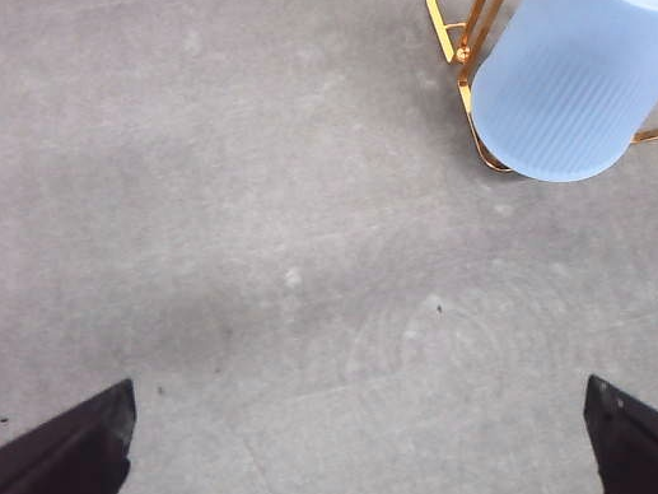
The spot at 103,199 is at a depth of 321 mm.
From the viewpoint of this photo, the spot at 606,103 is 232 mm away.
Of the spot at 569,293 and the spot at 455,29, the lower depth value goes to the spot at 569,293.
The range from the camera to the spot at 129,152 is 330 mm.
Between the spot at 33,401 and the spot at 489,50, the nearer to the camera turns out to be the spot at 33,401.
